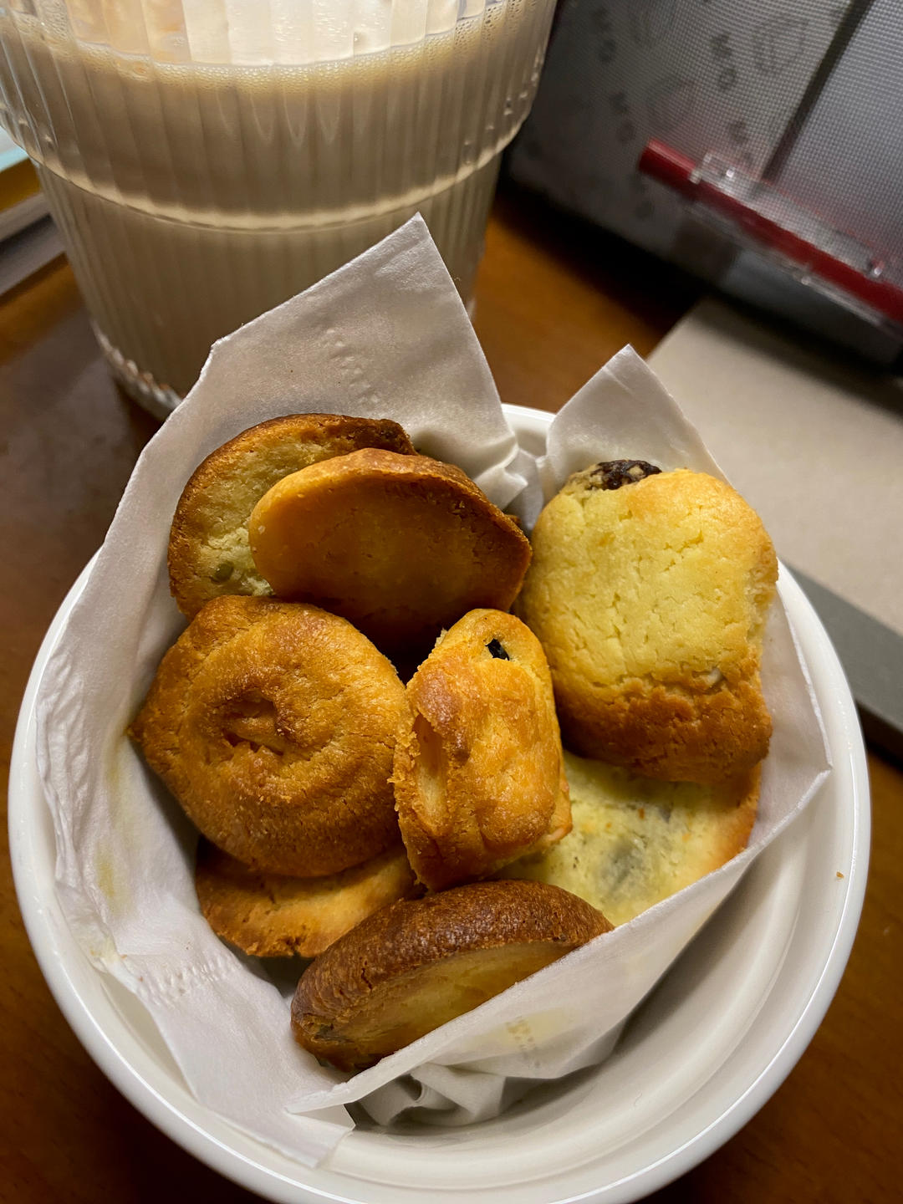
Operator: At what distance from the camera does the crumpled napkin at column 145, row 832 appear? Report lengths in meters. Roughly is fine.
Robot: 0.19 meters
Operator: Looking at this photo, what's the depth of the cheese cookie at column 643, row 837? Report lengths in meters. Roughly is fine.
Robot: 0.20 meters
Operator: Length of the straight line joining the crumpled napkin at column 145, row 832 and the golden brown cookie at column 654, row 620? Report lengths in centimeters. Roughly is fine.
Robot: 9 centimeters
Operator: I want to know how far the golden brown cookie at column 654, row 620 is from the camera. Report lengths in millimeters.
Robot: 193 millimeters
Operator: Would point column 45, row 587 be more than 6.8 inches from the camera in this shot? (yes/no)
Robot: yes
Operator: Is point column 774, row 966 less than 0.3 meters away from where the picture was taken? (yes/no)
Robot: yes
